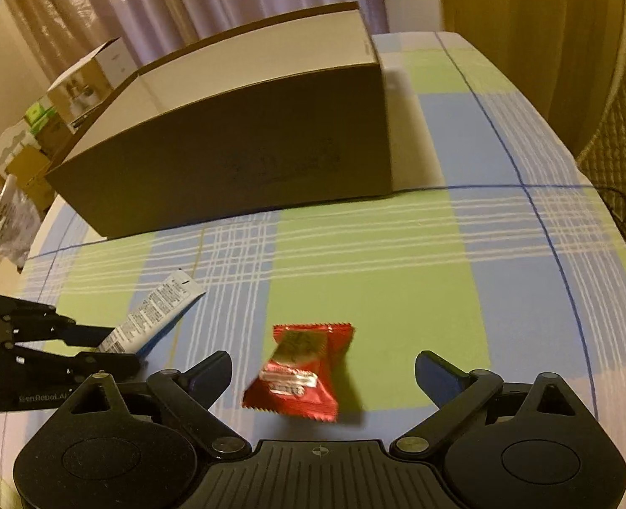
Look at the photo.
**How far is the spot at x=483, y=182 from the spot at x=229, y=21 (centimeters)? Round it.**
About 144 centimeters, straight-line.

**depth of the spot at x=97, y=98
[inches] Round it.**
That's 16 inches.

